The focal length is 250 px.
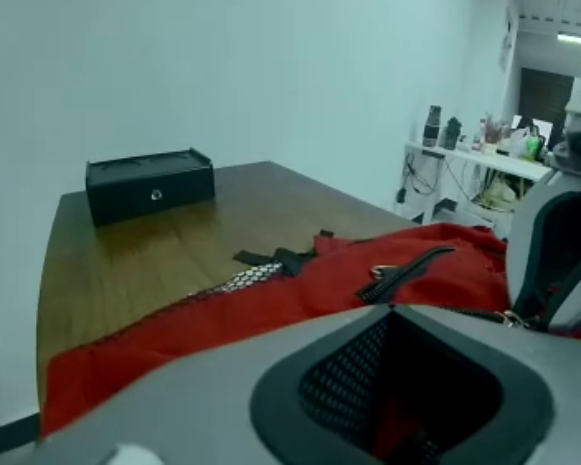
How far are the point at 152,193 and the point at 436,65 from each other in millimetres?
1681

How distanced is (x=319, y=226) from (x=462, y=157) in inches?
44.36

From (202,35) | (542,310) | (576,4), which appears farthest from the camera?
(576,4)

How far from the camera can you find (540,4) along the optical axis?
1308mm

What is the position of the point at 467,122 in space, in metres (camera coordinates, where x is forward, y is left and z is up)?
(1.676, -1.533, 0.970)

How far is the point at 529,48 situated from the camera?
215.2 cm

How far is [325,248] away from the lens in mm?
376

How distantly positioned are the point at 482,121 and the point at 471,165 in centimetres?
101.3

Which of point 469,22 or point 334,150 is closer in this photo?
point 334,150

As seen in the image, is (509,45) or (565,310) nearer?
(565,310)

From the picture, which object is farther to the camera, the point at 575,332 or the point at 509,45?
the point at 509,45

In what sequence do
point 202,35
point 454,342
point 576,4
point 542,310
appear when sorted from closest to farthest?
point 454,342 → point 542,310 → point 202,35 → point 576,4

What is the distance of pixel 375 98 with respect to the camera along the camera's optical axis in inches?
39.17

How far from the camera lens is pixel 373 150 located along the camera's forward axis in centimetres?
115.9

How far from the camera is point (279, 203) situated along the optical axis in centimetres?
54.4

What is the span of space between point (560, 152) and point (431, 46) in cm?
155.7

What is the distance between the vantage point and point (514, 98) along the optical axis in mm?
2867

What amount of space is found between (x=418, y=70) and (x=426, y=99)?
246mm

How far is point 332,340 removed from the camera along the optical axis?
90mm

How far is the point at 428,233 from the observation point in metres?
0.326

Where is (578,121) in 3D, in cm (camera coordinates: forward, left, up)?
(7.7, -17.8, 6.7)

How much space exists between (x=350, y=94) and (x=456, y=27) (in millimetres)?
1269

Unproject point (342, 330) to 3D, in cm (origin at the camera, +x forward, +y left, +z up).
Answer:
(9.7, -1.9, -3.9)
